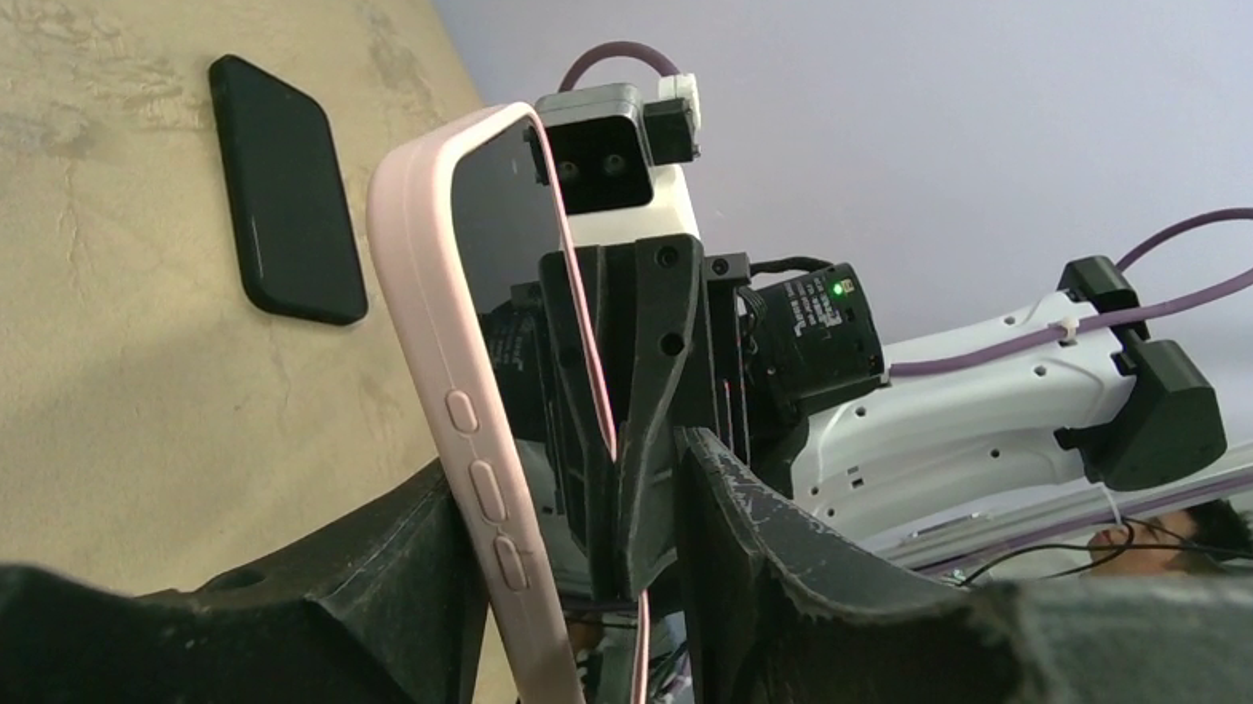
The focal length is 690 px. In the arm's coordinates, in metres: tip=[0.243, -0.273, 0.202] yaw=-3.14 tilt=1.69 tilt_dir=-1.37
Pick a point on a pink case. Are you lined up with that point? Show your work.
Pink case: at (411, 237)
Going straight down, the gripper lands at: (40, 680)
Error right in the image ≈ -0.066 m, after correcting for the viewing angle (in raw pixels, the point is right of the landing spot)
Error up in the image ≈ -0.031 m, after correcting for the viewing angle (in raw pixels, the point is above the landing spot)
Image right, in the arm's axes = (cos(yaw), sin(yaw)) = (cos(-3.14), sin(-3.14)) = (-1.000, -0.002)
Image up, in the arm's axes = (-sin(yaw), cos(yaw)) = (0.002, -1.000)
Move = error right × image right + error up × image up = -0.066 × (-1.000, -0.002) + (-0.031) × (0.002, -1.000) = (0.066, 0.031) m
Target = tip + move = (0.243, -0.273) + (0.066, 0.031) = (0.309, -0.242) m
Distance to move = √(0.066² + 0.031²) = 0.073 m
Lined up (within 0.02 m)? 0.073 ≥ 0.02, so no
